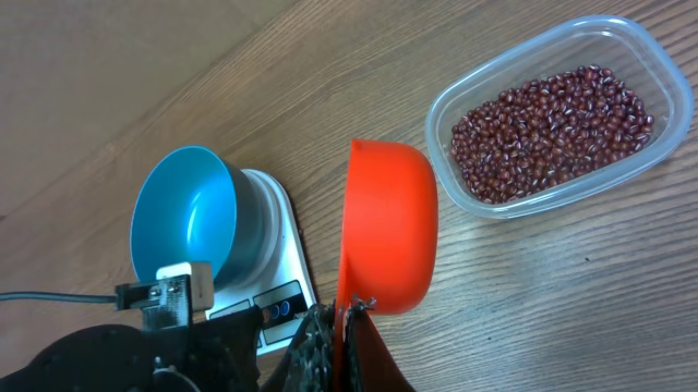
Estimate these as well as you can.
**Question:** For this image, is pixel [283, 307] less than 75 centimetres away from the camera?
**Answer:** Yes.

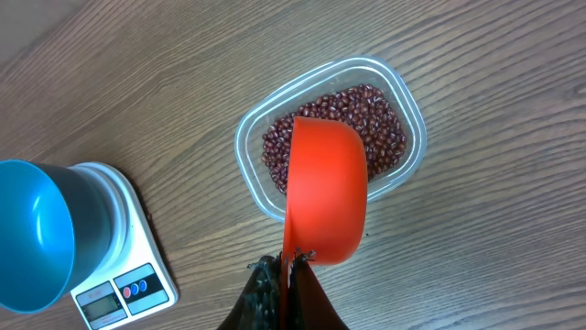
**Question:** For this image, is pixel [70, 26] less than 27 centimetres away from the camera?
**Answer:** No.

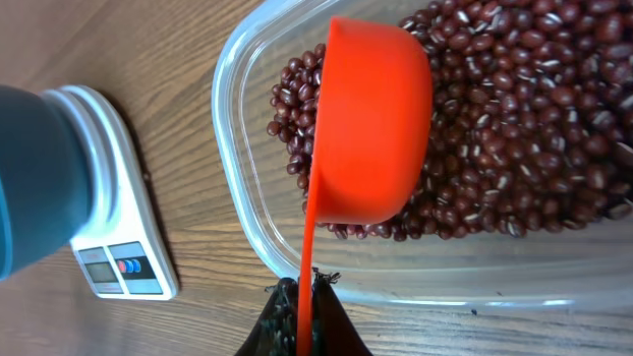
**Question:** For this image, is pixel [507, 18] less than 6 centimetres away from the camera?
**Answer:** No.

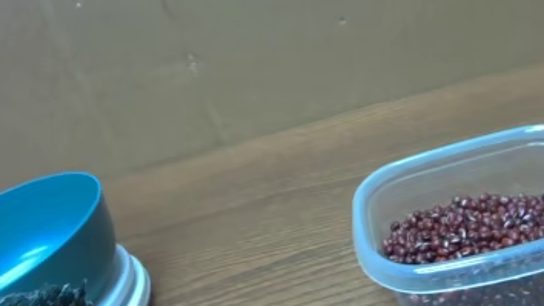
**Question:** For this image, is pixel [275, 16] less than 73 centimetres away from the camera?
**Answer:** Yes.

